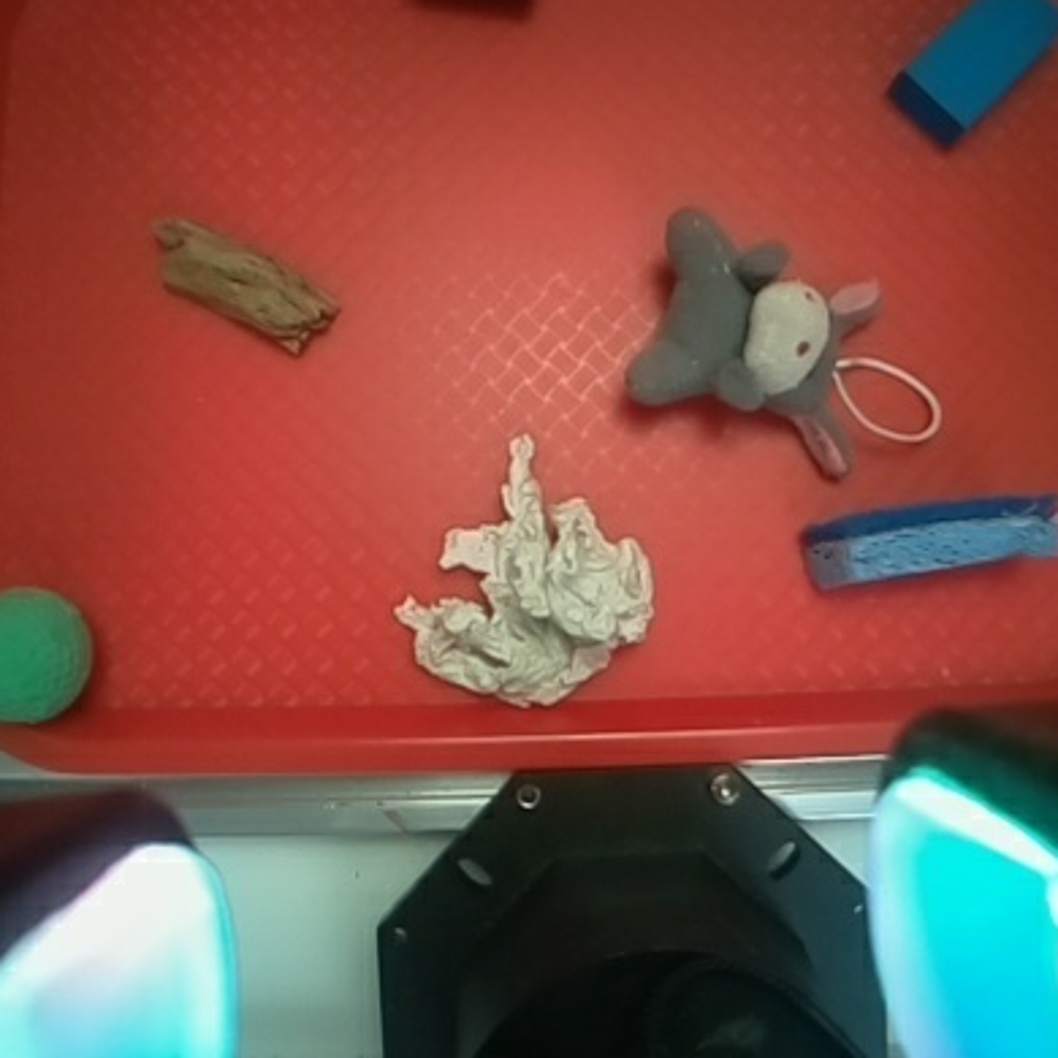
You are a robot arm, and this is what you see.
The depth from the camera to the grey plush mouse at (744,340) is 0.255 m.
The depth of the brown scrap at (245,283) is 0.276 m.
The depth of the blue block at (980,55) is 0.288 m.
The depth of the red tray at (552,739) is 0.264 m.
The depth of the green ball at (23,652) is 0.250 m.
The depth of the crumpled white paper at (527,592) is 0.267 m.
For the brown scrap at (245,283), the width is 0.024 m.
